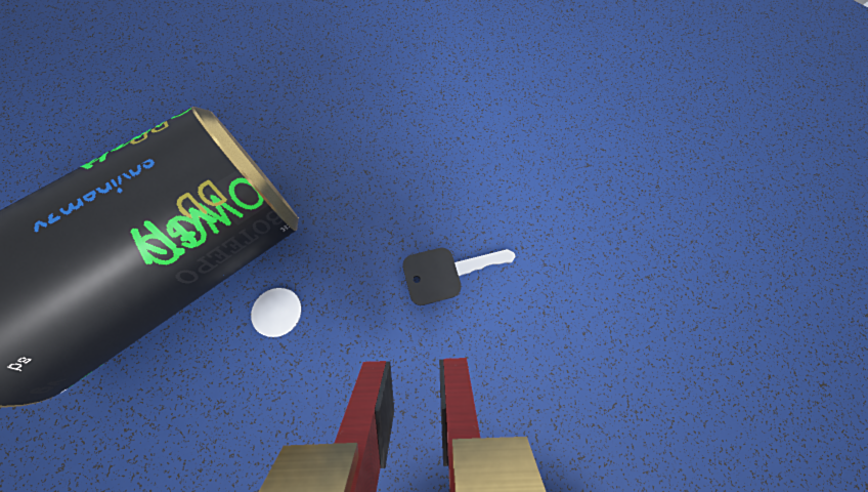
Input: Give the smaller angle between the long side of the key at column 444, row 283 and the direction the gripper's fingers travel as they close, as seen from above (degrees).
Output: 13
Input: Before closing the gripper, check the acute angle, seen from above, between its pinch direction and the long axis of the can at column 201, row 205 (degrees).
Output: 38
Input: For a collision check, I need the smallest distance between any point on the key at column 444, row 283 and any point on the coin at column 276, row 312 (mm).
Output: 55
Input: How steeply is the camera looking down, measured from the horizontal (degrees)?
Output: 72
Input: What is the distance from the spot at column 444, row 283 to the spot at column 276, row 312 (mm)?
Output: 87
